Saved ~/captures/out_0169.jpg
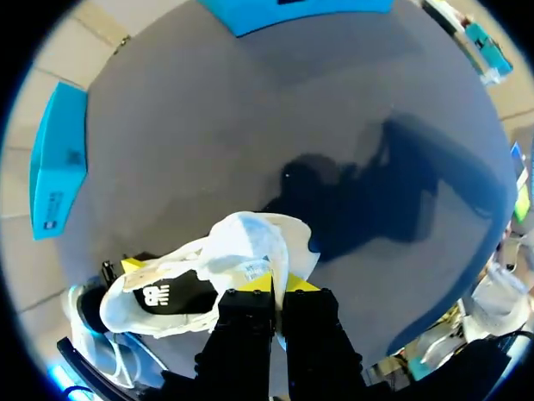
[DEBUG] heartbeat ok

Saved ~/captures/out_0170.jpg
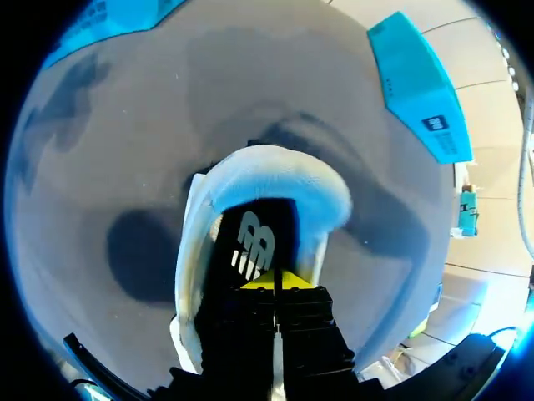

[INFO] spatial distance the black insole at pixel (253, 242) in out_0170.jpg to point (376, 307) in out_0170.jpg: 30.4 cm
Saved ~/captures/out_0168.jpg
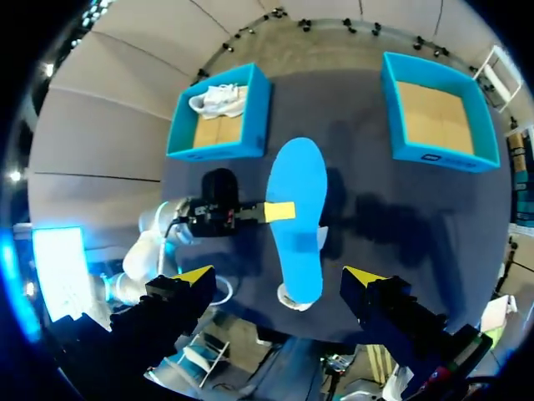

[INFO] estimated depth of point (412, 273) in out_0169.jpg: 18.8 cm
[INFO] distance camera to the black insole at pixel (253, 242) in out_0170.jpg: 10.9 cm
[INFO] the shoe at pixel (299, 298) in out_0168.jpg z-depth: 24.0 cm
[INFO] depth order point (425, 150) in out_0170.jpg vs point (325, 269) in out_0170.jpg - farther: Point (425, 150) in out_0170.jpg
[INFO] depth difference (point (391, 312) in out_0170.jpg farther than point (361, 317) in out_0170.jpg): 4.7 cm
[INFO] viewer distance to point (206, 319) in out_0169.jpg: 17.8 cm
